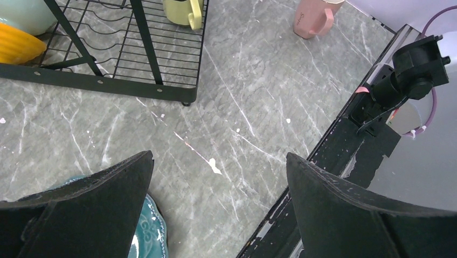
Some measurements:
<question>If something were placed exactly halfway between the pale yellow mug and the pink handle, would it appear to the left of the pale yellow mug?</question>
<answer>no</answer>
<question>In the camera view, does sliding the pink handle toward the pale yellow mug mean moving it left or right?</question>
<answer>left</answer>
